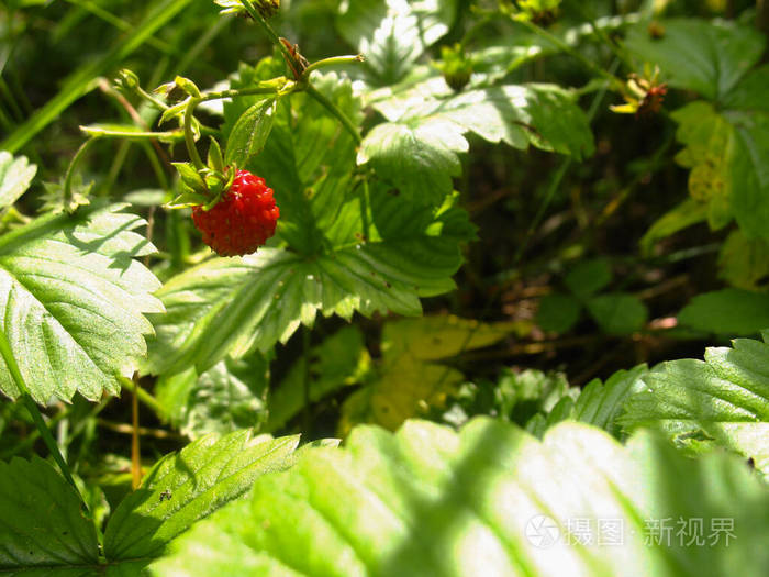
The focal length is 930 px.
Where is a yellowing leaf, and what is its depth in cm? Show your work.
Position in the image: (416, 368)
Opposite edges: (340, 428), (517, 322)
Span in pixels = √((517 - 340)² + (428 - 322)²) = 206 px
True span ≈ 3.9 cm
Distance from the camera = focal length · true span / span in pixels = 930 · 3.9 / 206 = 17.6 cm
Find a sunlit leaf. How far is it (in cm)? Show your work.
Position in the image: (190, 490)
Opposite edges: (104, 545), (298, 437)
Span in pixels = √((298 - 104)² + (545 - 437)²) = 222 px
True span ≈ 3.0 cm
Distance from the camera = focal length · true span / span in pixels = 930 · 3.0 / 222 = 12.6 cm
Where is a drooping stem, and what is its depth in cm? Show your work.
Position in the image: (575, 55)
Opposite edges: (514, 20), (625, 89)
Span in pixels = √((625 - 514)² + (89 - 20)²) = 131 px
True span ≈ 2.2 cm
Distance from the camera = focal length · true span / span in pixels = 930 · 2.2 / 131 = 15.6 cm
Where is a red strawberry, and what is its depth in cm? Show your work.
Position in the image: (240, 217)
Opposite edges: (210, 246), (270, 188)
Span in pixels = √((270 - 210)² + (246 - 188)²) = 83 px
True span ≈ 1.1 cm
Distance from the camera = focal length · true span / span in pixels = 930 · 1.1 / 83 = 12.3 cm
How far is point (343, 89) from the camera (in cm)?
14.8
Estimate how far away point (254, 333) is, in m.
0.141
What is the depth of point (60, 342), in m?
0.128
